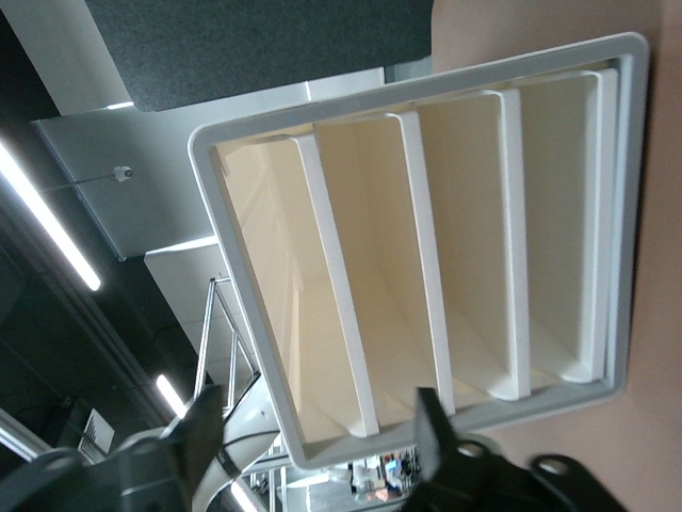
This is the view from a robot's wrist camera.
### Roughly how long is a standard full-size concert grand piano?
About 2.7 metres

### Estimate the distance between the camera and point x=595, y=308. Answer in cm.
33.0 centimetres

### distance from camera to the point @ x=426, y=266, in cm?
30.3 centimetres

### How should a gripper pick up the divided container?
Grip it firmly by its outer rim and keep it level so that anything inside doesn't spill.

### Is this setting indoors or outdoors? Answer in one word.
Indoors

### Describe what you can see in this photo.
A pale plastic container with dividers and a grey rim fills much of the view, with dark gripper fingers at the bottom edge. Behind it are a ceiling with bright strip lights, some panels and metal railings. A plain pinkish-tan surface runs down the right side.

